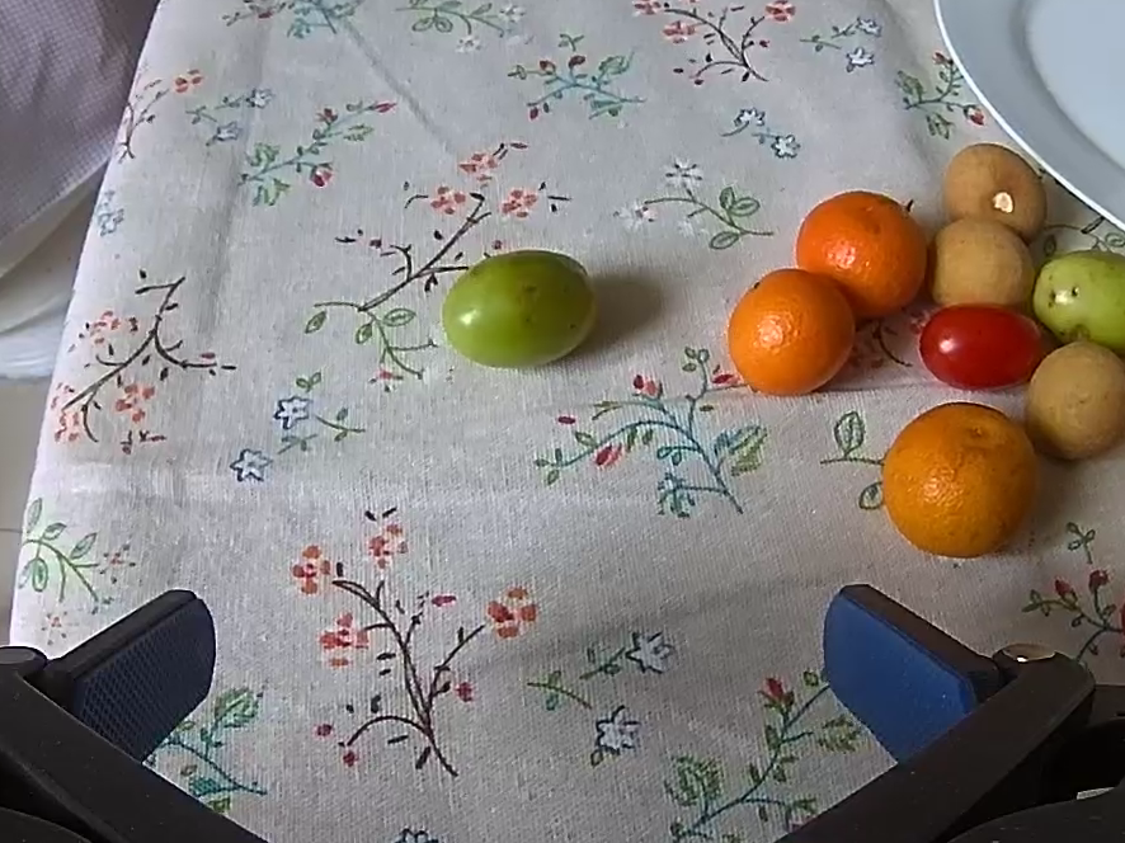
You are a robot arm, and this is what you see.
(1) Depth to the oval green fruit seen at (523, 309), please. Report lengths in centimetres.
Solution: 21.0 centimetres
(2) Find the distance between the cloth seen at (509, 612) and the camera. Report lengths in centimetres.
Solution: 19.2 centimetres
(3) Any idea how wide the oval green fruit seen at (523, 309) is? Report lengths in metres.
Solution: 0.035 metres
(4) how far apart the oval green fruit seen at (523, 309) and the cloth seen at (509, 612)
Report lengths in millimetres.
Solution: 66 millimetres
